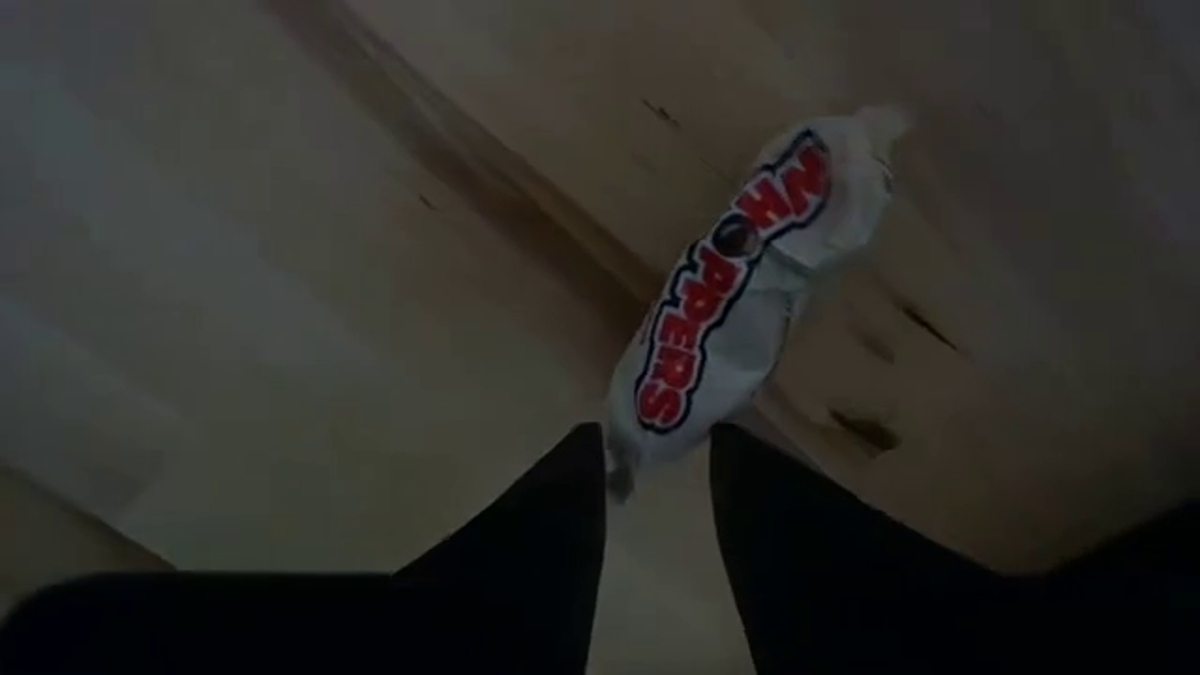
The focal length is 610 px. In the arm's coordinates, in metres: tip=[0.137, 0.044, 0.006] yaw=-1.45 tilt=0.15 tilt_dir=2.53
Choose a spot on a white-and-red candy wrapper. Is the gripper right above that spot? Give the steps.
White-and-red candy wrapper: pixel (797, 222)
Where the gripper would land: (663, 446)
Error right in the picture: about 0.016 m
Error up in the picture: about 0.042 m
Picture right, in the arm's axes = (cos(yaw), sin(yaw)) = (cos(-1.45), sin(-1.45)) = (0.121, -0.993)
Picture up, in the arm's axes = (-sin(yaw), cos(yaw)) = (0.993, 0.121)
Move = error right * picture right + error up * picture up = 0.016 * (0.121, -0.993) + 0.042 * (0.993, 0.121) = (0.044, -0.011) m
Goal = tip + move = (0.137, 0.044) + (0.044, -0.011) = (0.181, 0.033) m
Distance to move = sqrt(0.044^2 + (-0.011)^2) = 0.045 m
Lined up (within 0.02 m)? 0.045 >= 0.02, so no
